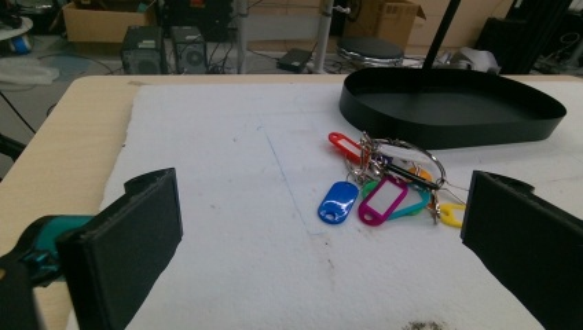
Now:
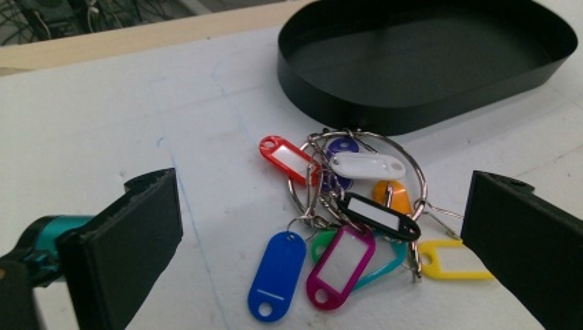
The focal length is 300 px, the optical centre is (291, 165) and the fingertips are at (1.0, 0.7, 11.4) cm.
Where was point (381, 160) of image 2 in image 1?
[413, 152]
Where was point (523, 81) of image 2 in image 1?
[523, 130]
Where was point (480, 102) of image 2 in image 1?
[491, 141]
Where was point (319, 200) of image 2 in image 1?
[368, 167]
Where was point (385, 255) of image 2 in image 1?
[414, 198]
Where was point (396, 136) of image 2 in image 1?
[425, 150]
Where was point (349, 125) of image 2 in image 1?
[390, 136]
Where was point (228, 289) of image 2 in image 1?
[304, 204]
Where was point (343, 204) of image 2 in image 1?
[385, 168]
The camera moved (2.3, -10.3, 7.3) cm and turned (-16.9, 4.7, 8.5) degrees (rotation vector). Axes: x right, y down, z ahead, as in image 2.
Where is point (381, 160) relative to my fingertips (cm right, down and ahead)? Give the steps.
Same point in image 1: (413, 152)
Lens distortion: small
Without the rotation = (413, 152) rotated by (16.9, -4.7, -8.5) degrees = (382, 44)
Disparity in y = 44 - 160 = -116 px
Pixels from centre = 44 - 165 = -121 px
Depth = (focal length * move down - pixels from centre * move ahead) / disparity = (300 * (-10.3) - (-121) * 7.3) / (-116) = (-3090 - (-883.3)) / (-116) = -2206.7 / (-116) = 19.0 cm
Right of the camera = (x - centre x) * depth / focal length = (381 - 291) * 19.0 / 300 = 5.7 cm
Down from the camera = (y - centre y) * depth / focal length = (160 - 165) * 19.0 / 300 = -0.3 cm
Offset = (right, down, depth) - fingertips = (5.7, -0.3, 19.0) - (1.0, 0.7, 11.4) = (4.7, -1.0, 7.6) cm
Would closing now pinch that exact spot? no
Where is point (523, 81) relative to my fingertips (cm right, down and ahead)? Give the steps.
Same point in image 1: (523, 130)
Lens distortion: small
Without the rotation = (523, 130) rotated by (16.9, -4.7, -8.5) degrees = (491, 5)
Disparity in y = 5 - 81 = -76 px
Pixels from centre = 5 - 165 = -160 px
Depth = (focal length * move down - pixels from centre * move ahead) / disparity = (300 * (-10.3) - (-160) * 7.3) / (-76) = (-3090 - (-1168)) / (-76) = -1922 / (-76) = 25.3 cm
Right of the camera ~ 19.8 cm
Down from the camera ~ -7.1 cm
Offset = (right, down, depth) - fingertips = (19.8, -7.1, 25.3) - (1.0, 0.7, 11.4) = (18.8, -7.8, 13.9) cm
Would closing now pinch that exact spot? no
